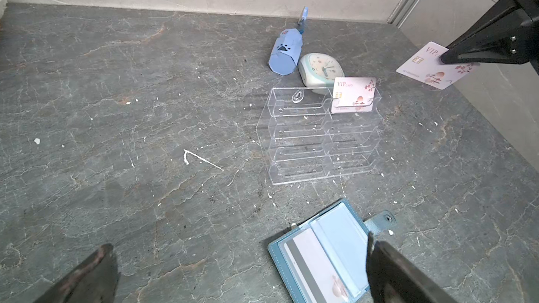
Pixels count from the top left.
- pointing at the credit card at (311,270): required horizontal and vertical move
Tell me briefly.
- Jog 8.7 centimetres to the right and 22.3 centimetres down.
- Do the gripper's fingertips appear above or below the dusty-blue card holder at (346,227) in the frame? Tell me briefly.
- In the frame, the gripper's fingertips are below the dusty-blue card holder at (346,227).
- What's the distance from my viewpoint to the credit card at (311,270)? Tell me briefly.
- Approximately 32.5 centimetres.
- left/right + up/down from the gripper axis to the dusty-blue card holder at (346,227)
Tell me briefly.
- It's 15.2 centimetres to the right and 21.6 centimetres down.
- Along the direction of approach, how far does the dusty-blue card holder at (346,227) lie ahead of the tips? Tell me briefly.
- Approx. 20.2 centimetres.
